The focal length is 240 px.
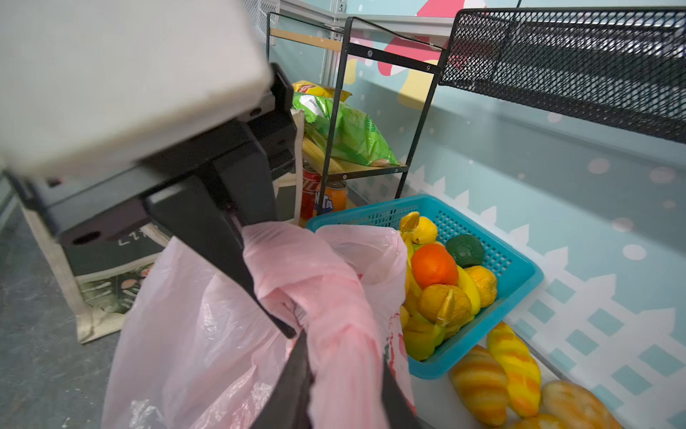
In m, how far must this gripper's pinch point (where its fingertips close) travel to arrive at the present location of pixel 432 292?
0.30

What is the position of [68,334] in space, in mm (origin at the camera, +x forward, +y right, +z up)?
(293, -328, -148)

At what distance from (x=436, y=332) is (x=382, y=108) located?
21.63 inches

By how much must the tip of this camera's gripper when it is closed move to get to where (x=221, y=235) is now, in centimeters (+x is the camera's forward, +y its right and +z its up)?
(0.2, -4.5, 3.9)

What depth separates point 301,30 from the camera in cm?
71.4

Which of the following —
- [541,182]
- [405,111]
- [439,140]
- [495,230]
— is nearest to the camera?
[541,182]

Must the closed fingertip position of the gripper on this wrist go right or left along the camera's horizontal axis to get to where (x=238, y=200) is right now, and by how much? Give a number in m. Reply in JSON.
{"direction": "left", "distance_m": 0.040}

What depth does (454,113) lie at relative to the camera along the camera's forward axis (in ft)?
1.69

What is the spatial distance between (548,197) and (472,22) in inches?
11.63

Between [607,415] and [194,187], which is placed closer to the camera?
[194,187]

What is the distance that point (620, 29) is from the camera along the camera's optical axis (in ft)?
0.76

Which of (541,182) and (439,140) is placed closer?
(541,182)

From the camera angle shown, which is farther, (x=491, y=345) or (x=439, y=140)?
(x=439, y=140)

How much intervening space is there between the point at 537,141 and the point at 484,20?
22.9 centimetres

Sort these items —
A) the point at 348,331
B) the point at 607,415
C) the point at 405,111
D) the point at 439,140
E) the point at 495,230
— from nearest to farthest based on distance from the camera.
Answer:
1. the point at 348,331
2. the point at 607,415
3. the point at 495,230
4. the point at 439,140
5. the point at 405,111

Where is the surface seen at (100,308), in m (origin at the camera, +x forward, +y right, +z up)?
(0.294, -0.290, -0.119)

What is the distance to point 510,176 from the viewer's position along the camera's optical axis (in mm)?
447

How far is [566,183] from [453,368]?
1.066 ft

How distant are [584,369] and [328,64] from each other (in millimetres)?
909

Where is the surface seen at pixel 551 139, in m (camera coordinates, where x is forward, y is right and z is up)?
(0.393, 0.352, 0.100)

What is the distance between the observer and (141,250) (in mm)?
295

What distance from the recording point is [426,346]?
0.31 m

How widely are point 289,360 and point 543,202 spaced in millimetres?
504

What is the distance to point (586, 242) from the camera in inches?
14.74

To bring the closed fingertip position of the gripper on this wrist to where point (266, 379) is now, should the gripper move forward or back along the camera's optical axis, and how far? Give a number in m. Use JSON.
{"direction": "forward", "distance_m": 0.060}

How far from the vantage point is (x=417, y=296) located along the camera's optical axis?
0.37 metres

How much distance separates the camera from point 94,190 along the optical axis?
0.261 feet
